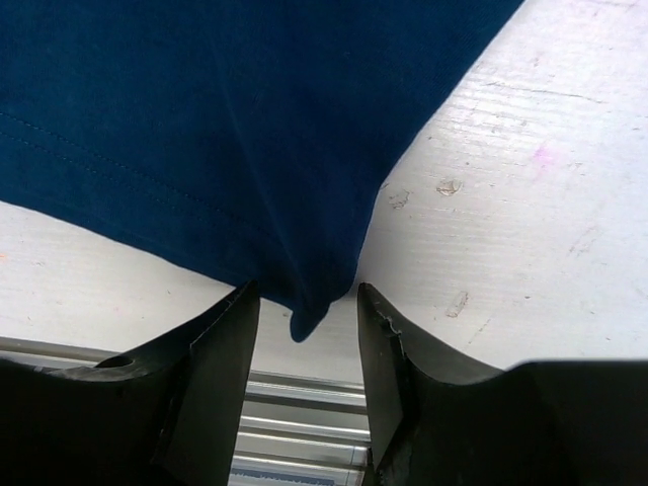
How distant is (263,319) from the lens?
167 millimetres

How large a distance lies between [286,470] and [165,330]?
138 millimetres

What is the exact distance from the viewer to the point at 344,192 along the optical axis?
0.126m

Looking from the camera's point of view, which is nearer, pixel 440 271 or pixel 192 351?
pixel 192 351

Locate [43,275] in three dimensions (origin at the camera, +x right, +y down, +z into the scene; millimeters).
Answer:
(-116, 11, 162)

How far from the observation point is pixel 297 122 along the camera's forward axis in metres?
0.114

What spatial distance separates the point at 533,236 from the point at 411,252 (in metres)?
0.040

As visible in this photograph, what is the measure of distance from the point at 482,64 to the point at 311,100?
0.046 metres

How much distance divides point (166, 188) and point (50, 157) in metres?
0.038

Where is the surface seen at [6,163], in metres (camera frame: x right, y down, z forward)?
(-0.105, -0.028, 0.130)

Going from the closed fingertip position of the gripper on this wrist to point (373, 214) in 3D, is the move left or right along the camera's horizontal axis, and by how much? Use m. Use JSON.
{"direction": "right", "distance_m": 0.023}

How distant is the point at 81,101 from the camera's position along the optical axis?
0.380ft

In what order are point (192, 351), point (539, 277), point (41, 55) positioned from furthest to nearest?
point (539, 277), point (41, 55), point (192, 351)

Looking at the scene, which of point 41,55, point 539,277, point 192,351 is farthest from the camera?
point 539,277

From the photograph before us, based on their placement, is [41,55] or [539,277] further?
[539,277]

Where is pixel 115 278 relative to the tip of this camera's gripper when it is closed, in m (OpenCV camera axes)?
(-0.078, -0.004, 0.010)

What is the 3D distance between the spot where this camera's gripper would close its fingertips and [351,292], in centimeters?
1.8

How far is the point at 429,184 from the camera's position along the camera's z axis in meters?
0.124

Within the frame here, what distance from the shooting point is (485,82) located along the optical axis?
0.343ft

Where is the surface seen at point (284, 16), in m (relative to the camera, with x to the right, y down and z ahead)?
(-0.010, -0.058, 0.098)

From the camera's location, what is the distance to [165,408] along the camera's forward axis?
61mm

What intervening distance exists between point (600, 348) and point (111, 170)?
19.8 centimetres

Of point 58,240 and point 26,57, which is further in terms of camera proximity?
point 58,240

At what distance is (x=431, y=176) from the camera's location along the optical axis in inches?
4.81

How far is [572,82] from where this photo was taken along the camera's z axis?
0.103 meters

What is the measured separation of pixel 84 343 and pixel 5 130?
106 millimetres

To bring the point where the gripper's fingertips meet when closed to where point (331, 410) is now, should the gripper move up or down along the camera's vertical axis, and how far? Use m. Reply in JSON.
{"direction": "down", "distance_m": 0.068}
